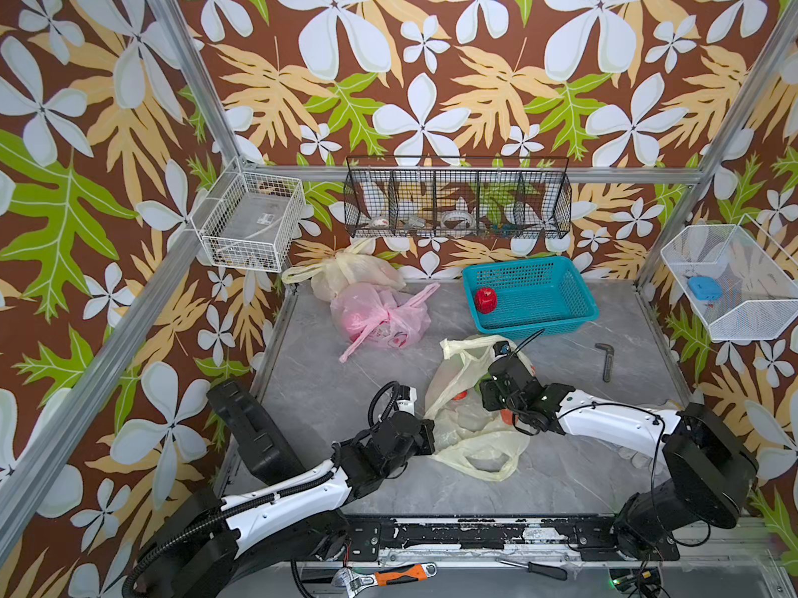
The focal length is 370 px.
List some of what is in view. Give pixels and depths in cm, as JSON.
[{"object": "pink plastic bag", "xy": [388, 320], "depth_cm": 101.1}, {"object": "black base rail", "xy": [364, 537], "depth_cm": 75.7}, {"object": "black handled screwdriver", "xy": [555, 571], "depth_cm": 71.4}, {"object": "black wire basket", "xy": [394, 196], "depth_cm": 97.9}, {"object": "pale yellow bag at back", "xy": [354, 264], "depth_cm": 107.0}, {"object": "grey allen key", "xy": [609, 349], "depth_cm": 105.3}]
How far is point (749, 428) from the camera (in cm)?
80.8
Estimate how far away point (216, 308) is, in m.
0.861
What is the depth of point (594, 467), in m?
0.856
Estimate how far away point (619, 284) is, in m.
1.257
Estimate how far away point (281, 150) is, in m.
0.914
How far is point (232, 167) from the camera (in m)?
0.914
